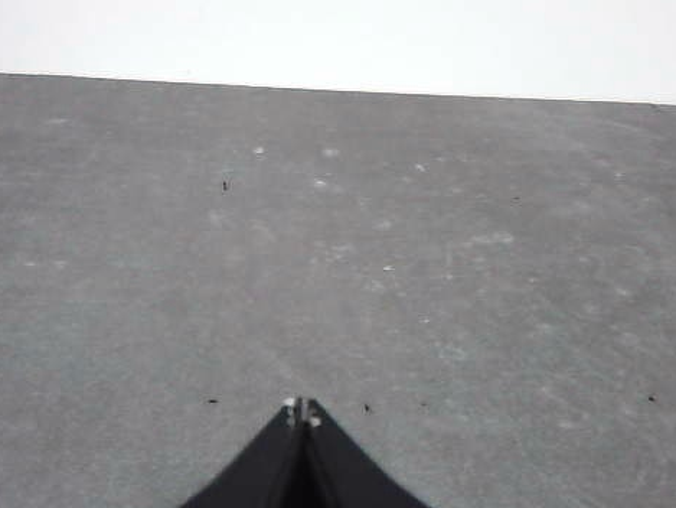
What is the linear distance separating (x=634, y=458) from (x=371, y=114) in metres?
0.485

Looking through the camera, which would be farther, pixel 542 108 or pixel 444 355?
pixel 542 108

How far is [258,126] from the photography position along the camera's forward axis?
0.646 metres

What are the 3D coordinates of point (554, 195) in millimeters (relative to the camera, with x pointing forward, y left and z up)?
(559, -179, 48)

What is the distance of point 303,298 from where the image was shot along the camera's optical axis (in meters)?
0.388

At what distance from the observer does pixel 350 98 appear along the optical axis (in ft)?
2.469

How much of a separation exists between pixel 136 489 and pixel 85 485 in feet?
0.067

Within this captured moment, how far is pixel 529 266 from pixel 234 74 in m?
0.449

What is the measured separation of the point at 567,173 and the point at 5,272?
468 mm

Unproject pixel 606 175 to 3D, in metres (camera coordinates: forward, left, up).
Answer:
(0.611, -0.240, 0.070)

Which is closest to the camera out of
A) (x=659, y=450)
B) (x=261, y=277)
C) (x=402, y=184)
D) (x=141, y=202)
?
(x=659, y=450)

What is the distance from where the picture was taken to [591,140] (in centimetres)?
69.4

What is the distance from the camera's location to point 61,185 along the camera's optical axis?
1.606 ft

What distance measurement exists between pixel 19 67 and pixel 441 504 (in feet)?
2.247

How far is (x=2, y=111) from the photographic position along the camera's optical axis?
24.41 inches

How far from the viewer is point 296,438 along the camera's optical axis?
11.0 cm

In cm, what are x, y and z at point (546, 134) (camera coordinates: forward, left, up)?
(69.7, -21.4, 12.2)

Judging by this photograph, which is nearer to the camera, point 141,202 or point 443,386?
point 443,386

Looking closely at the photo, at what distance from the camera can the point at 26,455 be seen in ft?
0.868

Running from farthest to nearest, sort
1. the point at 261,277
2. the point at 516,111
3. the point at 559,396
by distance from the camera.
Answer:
the point at 516,111
the point at 261,277
the point at 559,396

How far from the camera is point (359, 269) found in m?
0.425

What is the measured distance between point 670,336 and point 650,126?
17.15 inches
